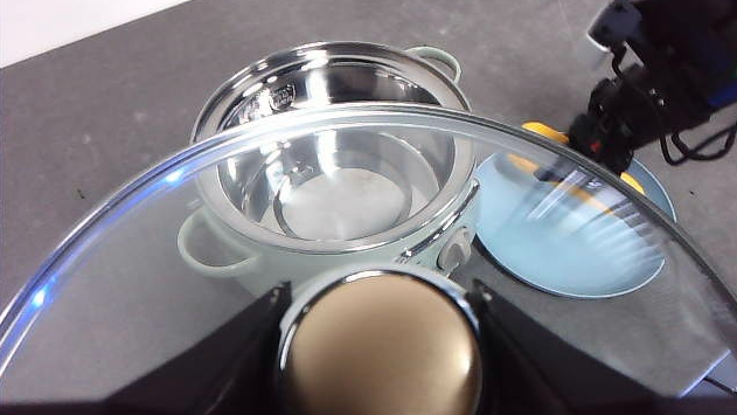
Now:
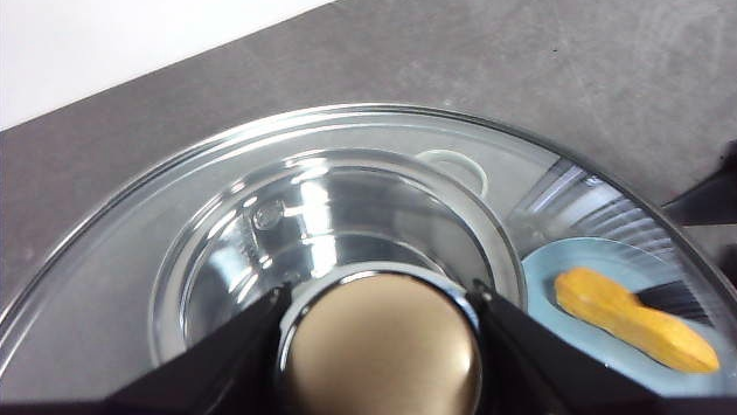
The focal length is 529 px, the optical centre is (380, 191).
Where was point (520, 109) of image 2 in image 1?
[507, 37]
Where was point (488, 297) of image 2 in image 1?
on the gripper
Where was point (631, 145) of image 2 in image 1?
[601, 68]
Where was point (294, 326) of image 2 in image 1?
moved
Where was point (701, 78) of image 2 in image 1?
hidden
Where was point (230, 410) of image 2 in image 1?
on the gripper
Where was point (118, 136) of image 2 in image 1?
[158, 52]
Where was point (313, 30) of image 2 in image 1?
out of view
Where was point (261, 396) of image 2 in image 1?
on the gripper
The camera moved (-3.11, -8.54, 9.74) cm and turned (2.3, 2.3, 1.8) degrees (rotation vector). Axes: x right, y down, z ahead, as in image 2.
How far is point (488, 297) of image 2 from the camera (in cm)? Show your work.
In image 1: it moves with the camera, so can't triangulate
Depth by eye ≈ 11.8 cm
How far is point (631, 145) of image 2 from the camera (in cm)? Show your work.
In image 1: (601, 68)
Lens distortion: small
Without the rotation = (601, 68) rotated by (-2.3, -2.3, -1.8) degrees = (571, 86)
Shift in x = 571 - 631 = -60 px
Pixels from centre = 571 - 380 = 191 px
Depth = (focal length · move right - pixels from centre · move ahead) / shift = (529 · (-3.11) - 191 · 9.74) / (-60) = (-1645.19 - 1860.34) / (-60) = -3505.53 / (-60) = 58.4 cm
